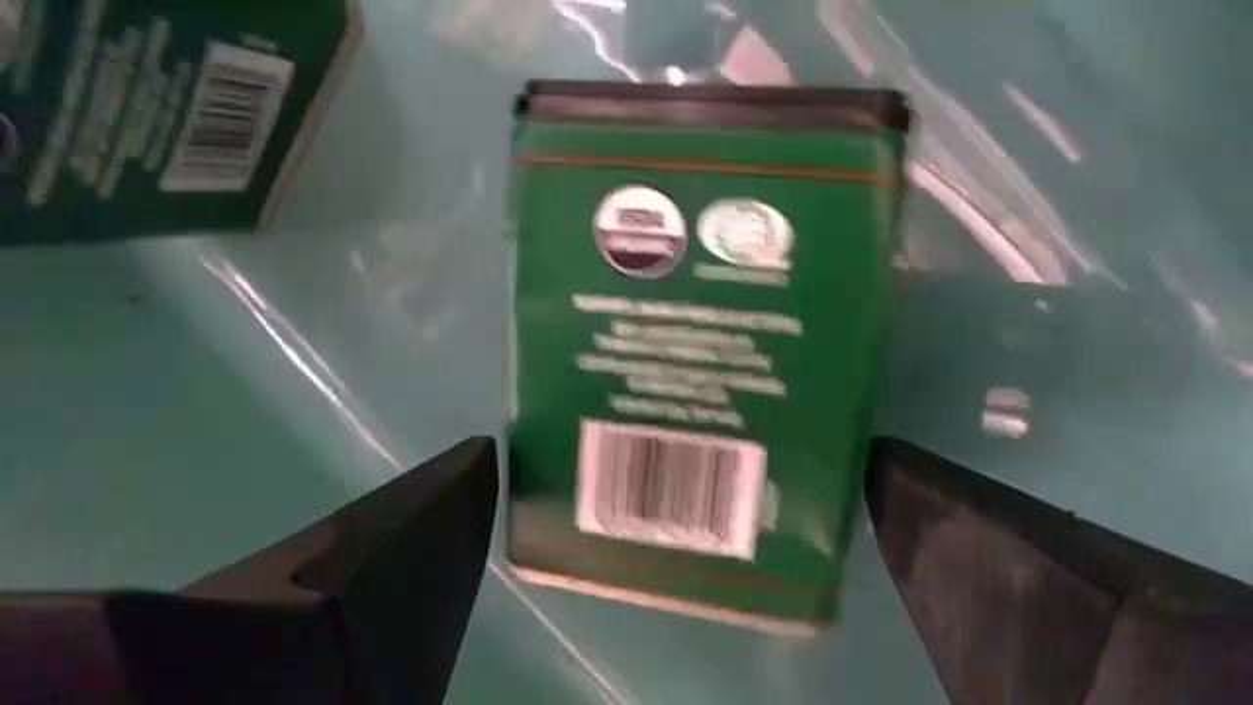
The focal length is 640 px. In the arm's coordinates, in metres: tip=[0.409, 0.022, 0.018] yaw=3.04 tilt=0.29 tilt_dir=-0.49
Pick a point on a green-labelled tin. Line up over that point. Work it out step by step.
Green-labelled tin: at (699, 353)
Spot straight below the gripper: (689, 468)
Error right in the image: about 0.005 m
Error up in the image: about 0.024 m
Image right, in the arm's axes = (cos(yaw), sin(yaw)) = (cos(3.04), sin(3.04)) = (-0.995, 0.101)
Image up, in the arm's axes = (-sin(yaw), cos(yaw)) = (-0.101, -0.995)
Move = error right * image right + error up * image up = 0.005 * (-0.995, 0.101) + 0.024 * (-0.101, -0.995) = (-0.007, -0.023) m
Target = tip + move = (0.409, 0.022) + (-0.007, -0.023) = (0.402, -0.001) m
Distance to move = sqrt((-0.007)^2 + (-0.023)^2) = 0.024 m
Lined up to begin with (within 0.02 m)? 0.024 >= 0.02, so no
